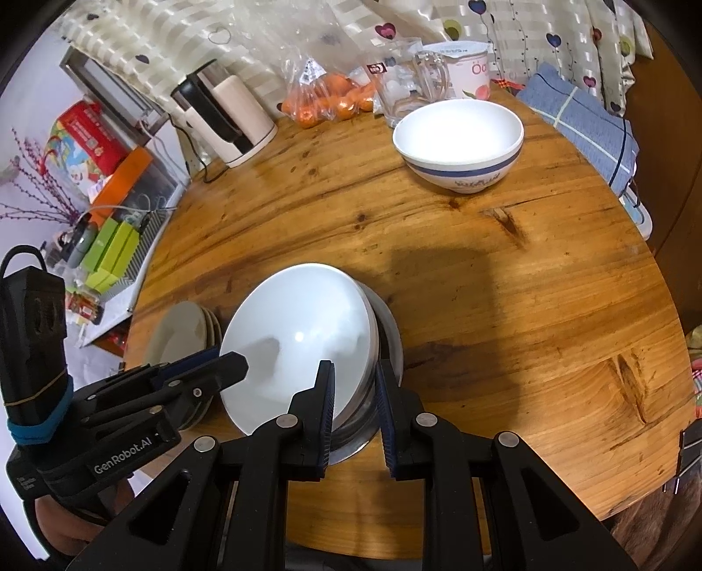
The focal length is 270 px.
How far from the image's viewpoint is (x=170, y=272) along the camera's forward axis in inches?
16.17

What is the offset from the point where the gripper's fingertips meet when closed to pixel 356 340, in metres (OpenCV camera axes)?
(0.002, -0.013, 0.017)

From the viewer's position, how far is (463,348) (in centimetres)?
16.4

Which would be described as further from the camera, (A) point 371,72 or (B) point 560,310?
(A) point 371,72

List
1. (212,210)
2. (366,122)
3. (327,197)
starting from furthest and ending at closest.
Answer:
1. (212,210)
2. (366,122)
3. (327,197)

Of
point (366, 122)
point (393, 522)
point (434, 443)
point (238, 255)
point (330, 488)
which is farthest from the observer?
point (366, 122)

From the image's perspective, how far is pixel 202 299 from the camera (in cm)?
31.7

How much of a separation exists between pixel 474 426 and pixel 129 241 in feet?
2.629

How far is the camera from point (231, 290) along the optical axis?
0.294m

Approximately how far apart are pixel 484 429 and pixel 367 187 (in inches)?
9.91

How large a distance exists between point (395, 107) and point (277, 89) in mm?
386

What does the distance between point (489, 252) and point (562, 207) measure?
0.292 ft

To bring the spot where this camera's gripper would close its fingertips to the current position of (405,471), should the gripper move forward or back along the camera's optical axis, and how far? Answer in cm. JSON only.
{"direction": "back", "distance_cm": 6.5}

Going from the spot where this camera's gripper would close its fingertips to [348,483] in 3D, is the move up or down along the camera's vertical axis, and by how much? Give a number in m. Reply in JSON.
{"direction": "down", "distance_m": 0.090}

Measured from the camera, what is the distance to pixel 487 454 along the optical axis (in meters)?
0.063

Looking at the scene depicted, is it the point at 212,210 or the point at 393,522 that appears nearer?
the point at 393,522

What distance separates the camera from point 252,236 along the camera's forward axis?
12.84 inches

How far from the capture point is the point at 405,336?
0.186m

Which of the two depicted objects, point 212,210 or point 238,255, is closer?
point 238,255

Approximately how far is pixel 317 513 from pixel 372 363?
0.133 m

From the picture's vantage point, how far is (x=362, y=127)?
351mm

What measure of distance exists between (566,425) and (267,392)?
0.194m

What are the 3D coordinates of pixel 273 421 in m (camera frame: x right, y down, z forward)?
(-0.024, 0.039, 0.076)

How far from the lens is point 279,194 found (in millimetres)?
348

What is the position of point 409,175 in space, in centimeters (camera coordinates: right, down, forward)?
(6.2, -12.8, 25.7)

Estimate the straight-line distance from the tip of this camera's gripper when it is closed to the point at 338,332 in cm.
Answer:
3.7

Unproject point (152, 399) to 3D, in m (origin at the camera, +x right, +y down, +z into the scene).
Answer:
(-0.097, 0.050, 0.099)
